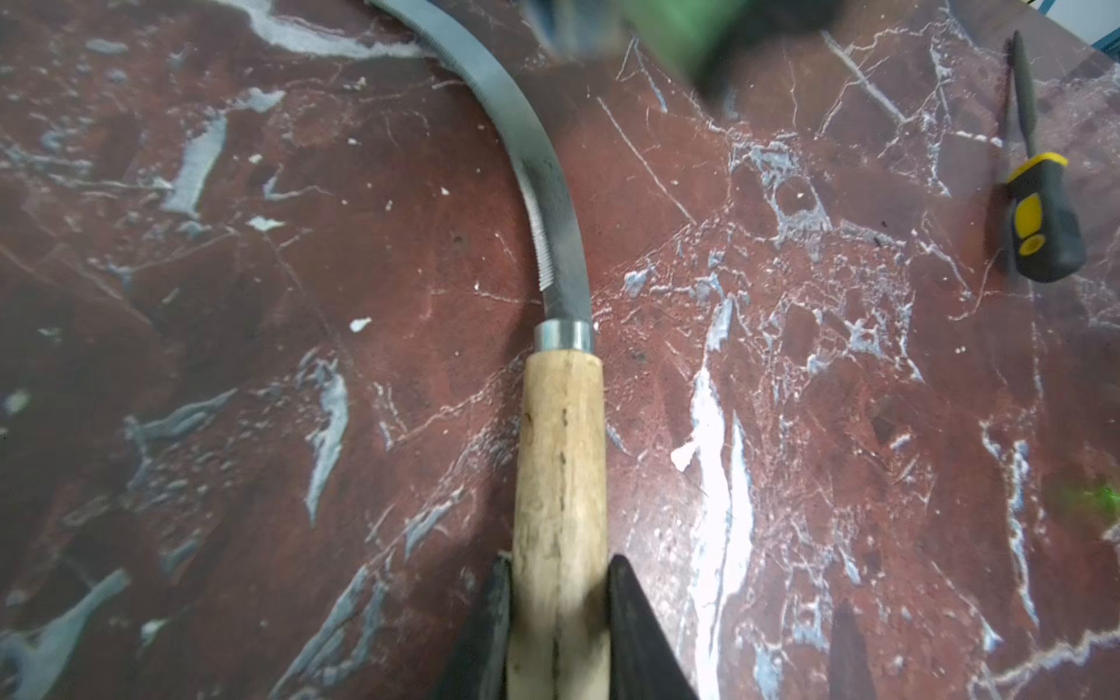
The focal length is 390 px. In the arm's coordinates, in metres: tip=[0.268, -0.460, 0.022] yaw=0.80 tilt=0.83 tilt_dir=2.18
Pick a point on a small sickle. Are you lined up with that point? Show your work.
Small sickle: pixel (561, 436)
Going straight down, the gripper lands at: (559, 571)
Error right in the image ≈ -0.002 m
Error up in the image ≈ 0.028 m
Image right, in the arm's axes = (cos(yaw), sin(yaw)) = (cos(0.80), sin(0.80)) = (0.697, 0.717)
Image up, in the arm's axes = (-sin(yaw), cos(yaw)) = (-0.717, 0.697)
Move = error right · image right + error up · image up = -0.002 · (0.697, 0.717) + 0.028 · (-0.717, 0.697) = (-0.021, 0.018) m
New position = tip + move = (0.268, -0.460) + (-0.021, 0.018) = (0.247, -0.442) m
Length of the move = √((-0.021)² + 0.018²) = 0.028 m
Lined up (within 0.02 m)? 0.028 ≥ 0.02, so no
